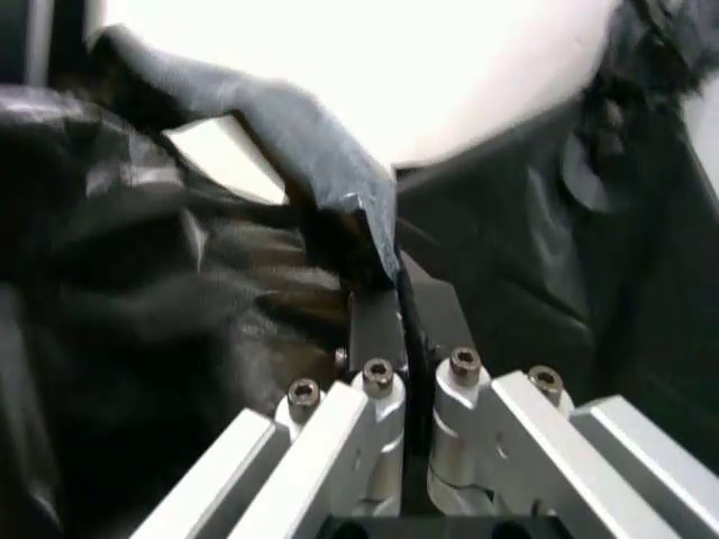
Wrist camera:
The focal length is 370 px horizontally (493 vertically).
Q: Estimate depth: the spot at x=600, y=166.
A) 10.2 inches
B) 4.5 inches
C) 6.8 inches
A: A
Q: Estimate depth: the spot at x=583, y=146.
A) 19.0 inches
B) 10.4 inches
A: B
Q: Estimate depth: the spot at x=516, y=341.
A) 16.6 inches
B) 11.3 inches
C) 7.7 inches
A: B
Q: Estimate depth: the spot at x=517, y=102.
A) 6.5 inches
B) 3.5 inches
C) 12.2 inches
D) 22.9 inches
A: C
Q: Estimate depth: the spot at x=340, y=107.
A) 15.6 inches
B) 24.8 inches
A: A
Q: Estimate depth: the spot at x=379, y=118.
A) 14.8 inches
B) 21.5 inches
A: A
